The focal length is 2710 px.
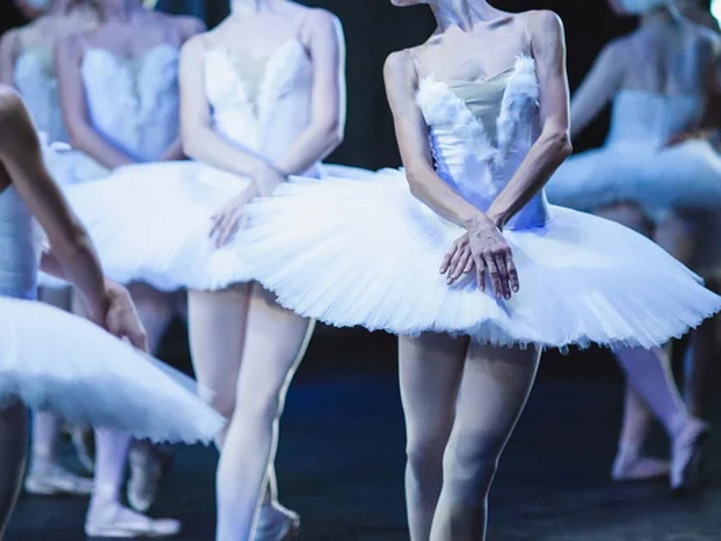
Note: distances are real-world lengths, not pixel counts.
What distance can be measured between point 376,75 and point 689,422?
170 inches

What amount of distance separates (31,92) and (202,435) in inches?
212

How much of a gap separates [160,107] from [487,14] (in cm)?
280

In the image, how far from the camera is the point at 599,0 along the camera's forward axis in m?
13.9

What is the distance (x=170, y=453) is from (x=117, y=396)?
5.95 meters

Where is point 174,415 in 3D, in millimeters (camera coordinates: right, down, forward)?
(-272, 212, 3949)

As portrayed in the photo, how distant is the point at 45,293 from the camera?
29.8 feet

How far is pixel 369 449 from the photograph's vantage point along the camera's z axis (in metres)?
10.6

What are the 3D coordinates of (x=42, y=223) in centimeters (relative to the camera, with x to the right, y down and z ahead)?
(-47, -7, 401)

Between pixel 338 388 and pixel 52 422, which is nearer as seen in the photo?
pixel 52 422

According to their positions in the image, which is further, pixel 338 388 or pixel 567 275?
pixel 338 388

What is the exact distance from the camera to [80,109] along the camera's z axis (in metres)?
8.34

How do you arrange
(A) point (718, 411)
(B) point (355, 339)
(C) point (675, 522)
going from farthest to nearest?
(B) point (355, 339)
(A) point (718, 411)
(C) point (675, 522)

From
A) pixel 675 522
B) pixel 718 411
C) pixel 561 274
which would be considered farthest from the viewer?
pixel 718 411

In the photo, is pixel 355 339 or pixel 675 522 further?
pixel 355 339

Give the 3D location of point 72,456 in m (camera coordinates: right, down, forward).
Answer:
(-1.11, 0.71, 10.39)

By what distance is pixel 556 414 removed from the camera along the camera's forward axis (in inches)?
486

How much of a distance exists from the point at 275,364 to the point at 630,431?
10.2 feet

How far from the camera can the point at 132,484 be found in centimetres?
834

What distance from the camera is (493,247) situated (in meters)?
5.16

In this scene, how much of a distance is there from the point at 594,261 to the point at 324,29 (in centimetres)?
162

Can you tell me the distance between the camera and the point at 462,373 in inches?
219

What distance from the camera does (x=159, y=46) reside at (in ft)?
27.1
